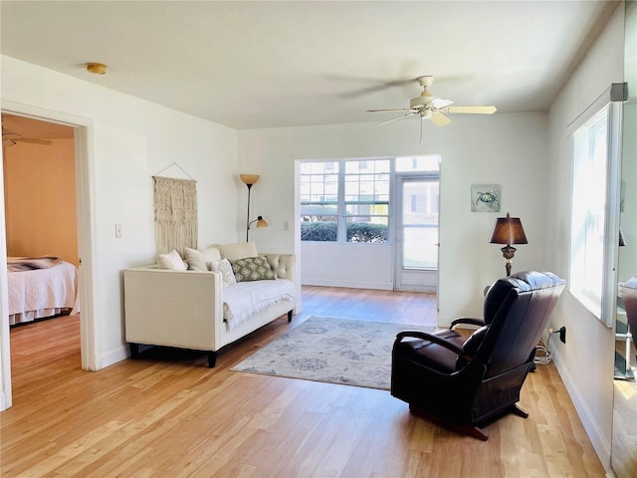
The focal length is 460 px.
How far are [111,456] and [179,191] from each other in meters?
2.89

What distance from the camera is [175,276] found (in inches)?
153

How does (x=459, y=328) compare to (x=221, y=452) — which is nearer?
(x=221, y=452)

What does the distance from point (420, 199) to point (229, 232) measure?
3319 mm

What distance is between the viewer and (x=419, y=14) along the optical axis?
239 centimetres

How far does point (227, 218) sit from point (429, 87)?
3.01 metres

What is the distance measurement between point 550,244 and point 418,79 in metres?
2.15

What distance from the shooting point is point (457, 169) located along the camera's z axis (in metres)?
5.11

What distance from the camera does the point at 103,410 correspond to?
299 centimetres

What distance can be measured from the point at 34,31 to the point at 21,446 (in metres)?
2.33

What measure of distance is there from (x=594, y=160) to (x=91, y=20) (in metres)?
3.27

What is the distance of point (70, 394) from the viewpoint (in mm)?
3248

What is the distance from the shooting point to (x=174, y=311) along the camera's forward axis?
12.8ft

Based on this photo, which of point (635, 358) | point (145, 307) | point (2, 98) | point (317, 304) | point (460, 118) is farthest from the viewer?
point (317, 304)

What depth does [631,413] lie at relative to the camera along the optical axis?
2031 mm

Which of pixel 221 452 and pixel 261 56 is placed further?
pixel 261 56

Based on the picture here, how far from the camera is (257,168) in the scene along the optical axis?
5910 millimetres

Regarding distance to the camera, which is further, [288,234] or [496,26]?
[288,234]

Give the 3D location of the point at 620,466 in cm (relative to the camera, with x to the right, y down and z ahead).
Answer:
(138, 104, 209)

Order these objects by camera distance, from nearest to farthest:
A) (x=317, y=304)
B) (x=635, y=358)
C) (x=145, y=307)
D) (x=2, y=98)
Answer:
(x=635, y=358) < (x=2, y=98) < (x=145, y=307) < (x=317, y=304)

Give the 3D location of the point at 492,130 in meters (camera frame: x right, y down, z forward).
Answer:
(1.89, -1.17, 4.98)

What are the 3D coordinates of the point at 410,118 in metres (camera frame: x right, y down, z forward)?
(1.04, -1.36, 5.16)

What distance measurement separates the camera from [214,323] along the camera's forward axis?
3.79 m
